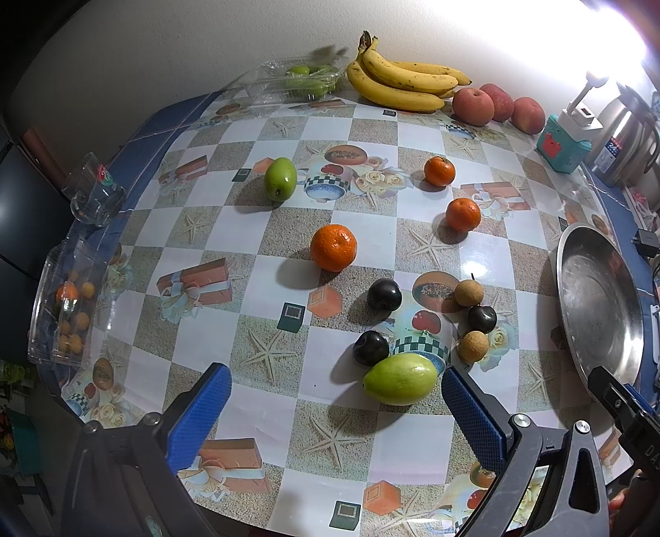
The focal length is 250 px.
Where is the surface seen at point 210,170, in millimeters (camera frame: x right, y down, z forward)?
(-173, -168, 297)

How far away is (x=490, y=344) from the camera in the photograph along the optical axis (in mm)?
196

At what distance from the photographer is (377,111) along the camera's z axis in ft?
1.056

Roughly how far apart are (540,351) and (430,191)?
213 millimetres

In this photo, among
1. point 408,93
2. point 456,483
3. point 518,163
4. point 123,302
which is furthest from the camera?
point 408,93

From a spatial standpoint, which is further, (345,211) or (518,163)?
(518,163)

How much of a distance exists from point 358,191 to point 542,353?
0.264m

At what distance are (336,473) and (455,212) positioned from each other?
10.10 inches

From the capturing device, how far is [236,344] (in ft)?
0.690

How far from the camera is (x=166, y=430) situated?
0.057m

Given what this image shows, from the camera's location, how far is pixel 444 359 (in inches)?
7.71

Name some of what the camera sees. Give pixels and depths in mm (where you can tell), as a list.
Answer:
- green fruit (399, 378): 162 mm
- glass mug (93, 193)
- teal box (563, 144)

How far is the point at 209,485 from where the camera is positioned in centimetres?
15.8

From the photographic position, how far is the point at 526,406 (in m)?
0.170

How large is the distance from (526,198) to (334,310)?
0.296 m

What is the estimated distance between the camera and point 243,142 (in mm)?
312

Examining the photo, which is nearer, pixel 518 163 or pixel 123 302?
pixel 123 302

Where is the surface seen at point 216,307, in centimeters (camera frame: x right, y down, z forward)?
(-11.3, 1.6, 22.4)
